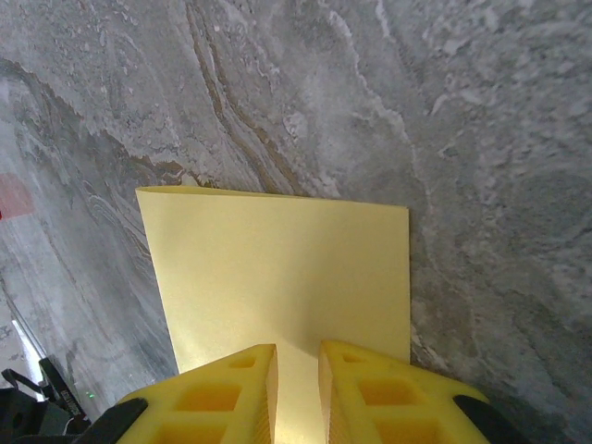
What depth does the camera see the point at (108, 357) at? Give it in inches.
9.7 inches from the camera.
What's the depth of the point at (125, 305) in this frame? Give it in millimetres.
Maybe 192 millimetres.
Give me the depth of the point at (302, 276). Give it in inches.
Looks like 3.5 inches.
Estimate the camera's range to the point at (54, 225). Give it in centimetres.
Roughly 25.0 centimetres from the viewpoint.
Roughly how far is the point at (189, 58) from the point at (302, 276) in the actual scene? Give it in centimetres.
Estimated: 6.7 centimetres.
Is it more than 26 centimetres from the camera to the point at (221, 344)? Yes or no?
No.
